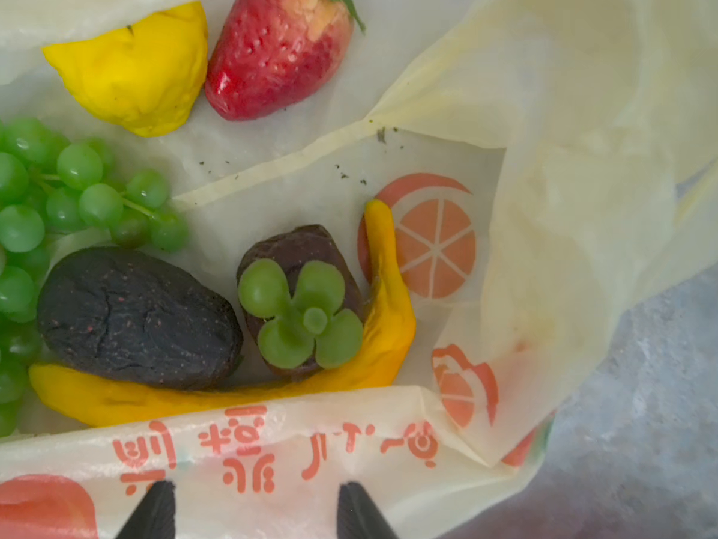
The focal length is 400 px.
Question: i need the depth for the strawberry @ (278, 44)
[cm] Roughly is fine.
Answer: 17

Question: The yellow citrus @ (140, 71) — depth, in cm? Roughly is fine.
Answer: 14

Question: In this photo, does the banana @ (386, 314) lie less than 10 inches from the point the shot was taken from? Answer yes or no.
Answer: yes

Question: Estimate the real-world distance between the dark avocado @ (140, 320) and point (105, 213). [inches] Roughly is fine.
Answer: 2

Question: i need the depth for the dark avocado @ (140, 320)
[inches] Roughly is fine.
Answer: 6

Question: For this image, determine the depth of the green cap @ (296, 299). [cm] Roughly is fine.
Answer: 15

